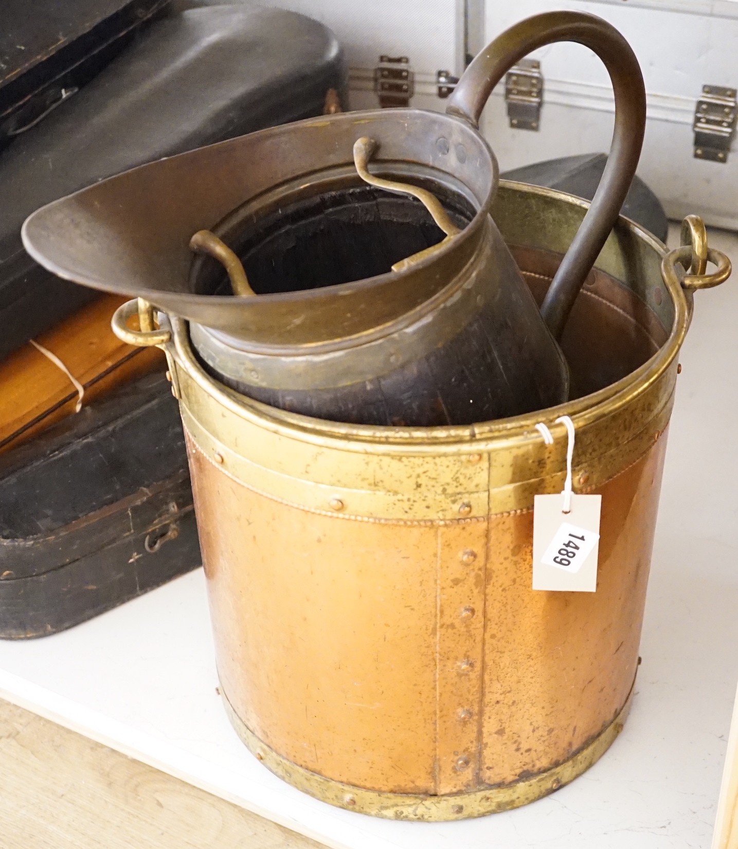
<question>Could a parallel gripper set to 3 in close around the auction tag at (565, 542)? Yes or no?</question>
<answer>yes</answer>
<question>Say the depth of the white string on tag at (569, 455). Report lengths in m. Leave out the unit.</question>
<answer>0.918</answer>
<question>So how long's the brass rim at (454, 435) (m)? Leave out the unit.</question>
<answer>0.256</answer>
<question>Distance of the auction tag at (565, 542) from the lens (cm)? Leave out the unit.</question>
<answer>93.9</answer>
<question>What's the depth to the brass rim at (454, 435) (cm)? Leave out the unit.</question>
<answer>90.0</answer>
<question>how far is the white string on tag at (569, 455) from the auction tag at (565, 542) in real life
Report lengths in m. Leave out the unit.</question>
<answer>0.054</answer>
